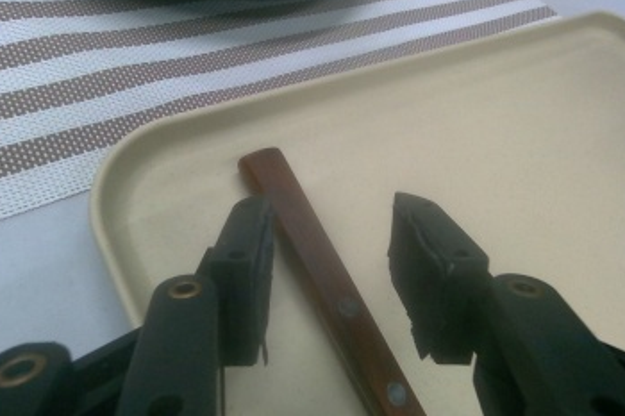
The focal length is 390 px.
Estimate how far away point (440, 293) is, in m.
0.07
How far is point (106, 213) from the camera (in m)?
0.12
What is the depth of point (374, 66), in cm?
17.9
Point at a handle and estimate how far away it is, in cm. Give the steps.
Position in the image: (315, 256)
Endpoints: (309, 299), (348, 278)
Size in pixels = sqrt((348 - 309)^2 + (299 - 278)^2) = 44 px
Physical size ≈ 1.4 cm
Distance from the camera = focal length * physical size / size in pixels = 390 * 1.4 / 44 = 12.4 cm
